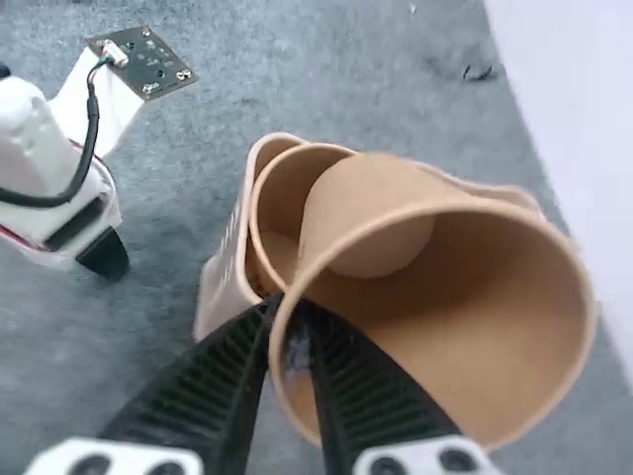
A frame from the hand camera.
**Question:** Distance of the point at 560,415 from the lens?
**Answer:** 14.1 in

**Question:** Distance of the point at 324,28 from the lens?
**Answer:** 16.0 in

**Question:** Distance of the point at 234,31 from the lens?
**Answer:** 14.7 in

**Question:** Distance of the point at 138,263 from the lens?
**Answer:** 11.5 in

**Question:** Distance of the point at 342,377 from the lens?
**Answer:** 4.0 in

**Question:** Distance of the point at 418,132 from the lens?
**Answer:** 16.0 in

